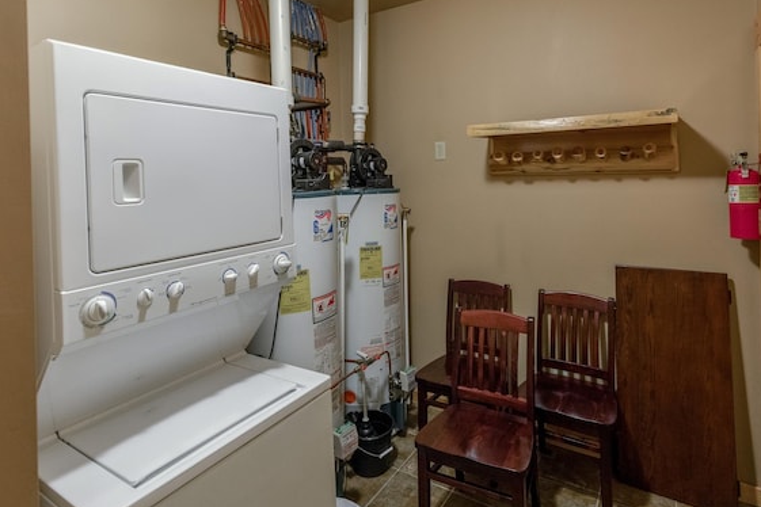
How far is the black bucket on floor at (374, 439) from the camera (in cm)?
229.1
